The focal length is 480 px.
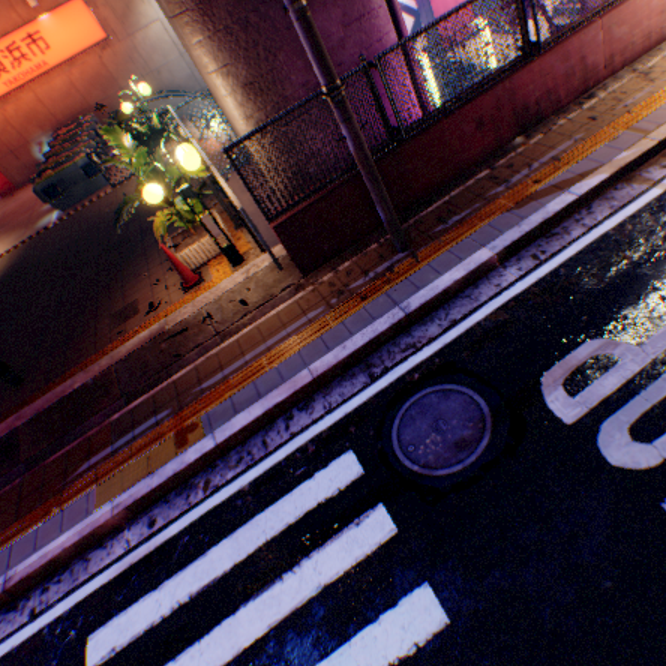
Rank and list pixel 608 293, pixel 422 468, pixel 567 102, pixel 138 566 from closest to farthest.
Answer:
pixel 422 468 < pixel 608 293 < pixel 138 566 < pixel 567 102

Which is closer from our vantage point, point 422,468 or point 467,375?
point 422,468

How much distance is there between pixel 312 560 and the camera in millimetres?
4577

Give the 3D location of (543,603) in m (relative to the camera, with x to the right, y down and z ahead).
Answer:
(1.56, 1.98, 3.52)

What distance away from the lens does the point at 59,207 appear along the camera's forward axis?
51.5 ft

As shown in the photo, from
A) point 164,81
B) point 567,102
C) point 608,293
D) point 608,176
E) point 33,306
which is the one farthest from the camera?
point 164,81

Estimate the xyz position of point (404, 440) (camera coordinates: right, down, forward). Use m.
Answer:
(0.76, 1.10, 4.98)

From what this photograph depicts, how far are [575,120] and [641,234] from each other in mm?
2870

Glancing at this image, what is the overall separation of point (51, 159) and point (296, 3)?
15121 mm

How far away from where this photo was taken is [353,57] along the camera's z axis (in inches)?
296

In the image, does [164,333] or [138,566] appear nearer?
[138,566]

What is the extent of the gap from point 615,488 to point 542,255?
120 inches

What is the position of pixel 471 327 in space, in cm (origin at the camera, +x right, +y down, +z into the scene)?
(166, -7, 558)

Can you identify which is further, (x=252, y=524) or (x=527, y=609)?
(x=252, y=524)

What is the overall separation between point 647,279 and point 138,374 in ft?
22.5

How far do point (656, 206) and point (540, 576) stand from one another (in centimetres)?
458

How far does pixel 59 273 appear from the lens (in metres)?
11.9

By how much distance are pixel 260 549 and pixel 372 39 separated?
745cm

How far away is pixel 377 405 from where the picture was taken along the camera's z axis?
17.8ft

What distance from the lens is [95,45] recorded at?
19873 millimetres

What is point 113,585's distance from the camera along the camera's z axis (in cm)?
543

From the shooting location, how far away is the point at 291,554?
15.5 feet

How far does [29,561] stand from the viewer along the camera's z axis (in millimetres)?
5938
